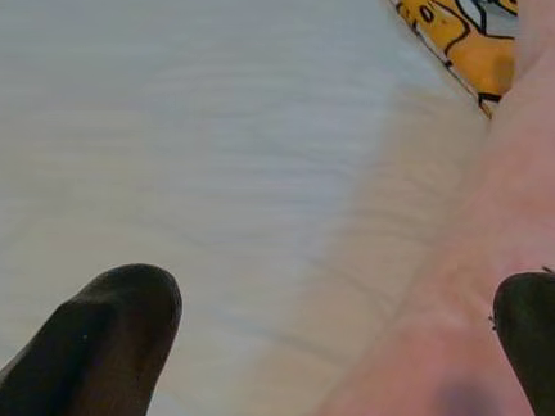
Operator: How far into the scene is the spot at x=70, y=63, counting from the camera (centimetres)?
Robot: 44.3 cm
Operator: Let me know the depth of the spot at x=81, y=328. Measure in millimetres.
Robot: 73 mm
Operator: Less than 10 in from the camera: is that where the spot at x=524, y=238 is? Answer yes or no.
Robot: yes
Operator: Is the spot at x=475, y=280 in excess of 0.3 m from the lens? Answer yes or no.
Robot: no
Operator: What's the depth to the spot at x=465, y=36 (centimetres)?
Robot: 49.2 cm
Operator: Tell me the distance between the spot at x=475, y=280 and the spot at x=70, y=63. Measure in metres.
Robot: 0.375 m
